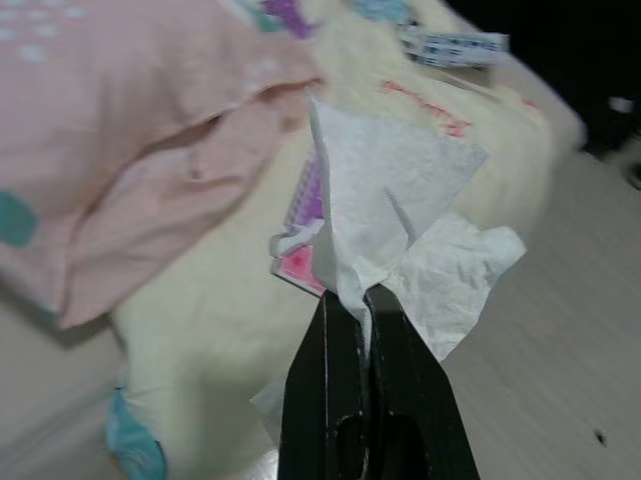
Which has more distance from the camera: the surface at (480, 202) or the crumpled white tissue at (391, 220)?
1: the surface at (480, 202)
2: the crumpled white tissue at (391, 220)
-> 1
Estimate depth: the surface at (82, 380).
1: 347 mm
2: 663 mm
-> 1
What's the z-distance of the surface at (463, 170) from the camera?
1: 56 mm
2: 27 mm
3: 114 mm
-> 3
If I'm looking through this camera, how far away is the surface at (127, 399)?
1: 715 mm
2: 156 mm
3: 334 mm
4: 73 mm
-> 3
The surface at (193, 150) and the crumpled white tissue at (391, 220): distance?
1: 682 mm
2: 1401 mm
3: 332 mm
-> 3
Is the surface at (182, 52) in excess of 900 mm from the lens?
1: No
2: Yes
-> 1
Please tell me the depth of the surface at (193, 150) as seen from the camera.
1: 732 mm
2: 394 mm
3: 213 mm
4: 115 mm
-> 2
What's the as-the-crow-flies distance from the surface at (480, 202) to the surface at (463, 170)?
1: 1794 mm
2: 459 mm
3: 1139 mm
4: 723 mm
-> 2
